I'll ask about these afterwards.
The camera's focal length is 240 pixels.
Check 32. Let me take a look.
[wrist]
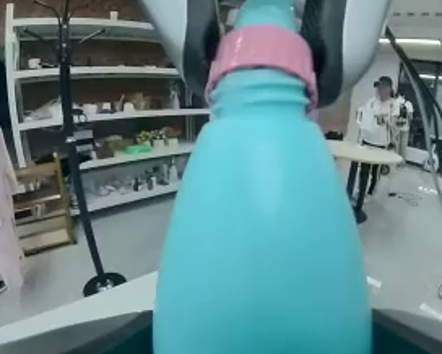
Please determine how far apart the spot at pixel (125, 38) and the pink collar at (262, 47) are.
10.4 feet
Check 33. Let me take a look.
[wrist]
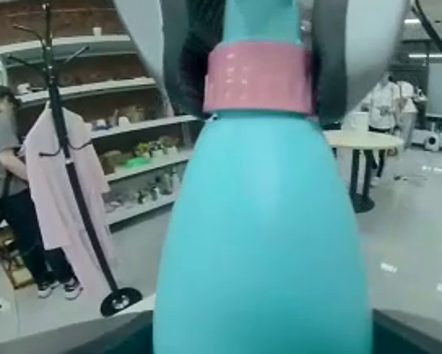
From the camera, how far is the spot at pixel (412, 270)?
4.5 feet
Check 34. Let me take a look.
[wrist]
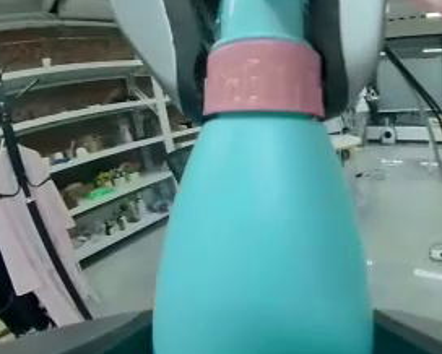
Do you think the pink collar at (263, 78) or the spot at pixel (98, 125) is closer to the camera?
The pink collar at (263, 78)
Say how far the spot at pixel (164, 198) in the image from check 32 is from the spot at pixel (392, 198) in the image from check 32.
9.9 feet
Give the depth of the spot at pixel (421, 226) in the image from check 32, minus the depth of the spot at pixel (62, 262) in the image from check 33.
1.7 feet
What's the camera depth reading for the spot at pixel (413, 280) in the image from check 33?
4.2 feet
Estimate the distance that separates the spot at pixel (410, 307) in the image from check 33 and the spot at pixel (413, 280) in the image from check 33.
0.9 feet
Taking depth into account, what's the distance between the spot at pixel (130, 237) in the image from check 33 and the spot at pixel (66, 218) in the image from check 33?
4.1 feet
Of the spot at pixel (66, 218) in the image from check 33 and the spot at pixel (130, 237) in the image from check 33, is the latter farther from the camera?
Yes
